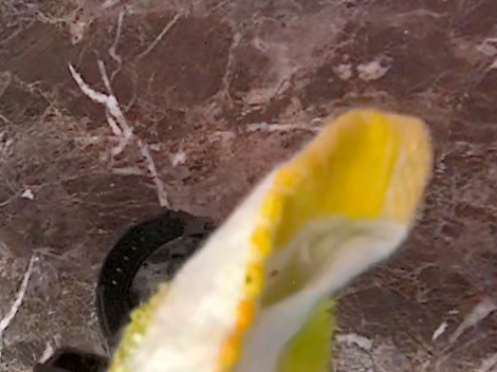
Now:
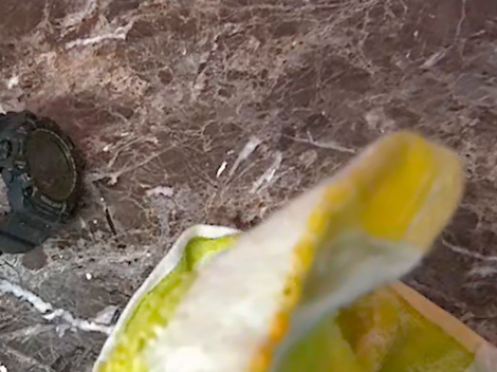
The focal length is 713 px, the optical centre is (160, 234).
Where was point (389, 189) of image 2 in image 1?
moved
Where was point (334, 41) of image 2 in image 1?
out of view
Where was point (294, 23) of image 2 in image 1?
out of view
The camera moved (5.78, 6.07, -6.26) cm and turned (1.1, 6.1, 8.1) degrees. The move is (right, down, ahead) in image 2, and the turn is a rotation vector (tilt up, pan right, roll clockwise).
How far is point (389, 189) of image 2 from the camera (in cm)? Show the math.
Same point in image 1: it moved, so can't triangulate
Estimated depth ≈ 10.3 cm
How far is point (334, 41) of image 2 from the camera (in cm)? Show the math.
Same point in image 1: out of view, so can't triangulate
Estimated depth ≈ 36.9 cm
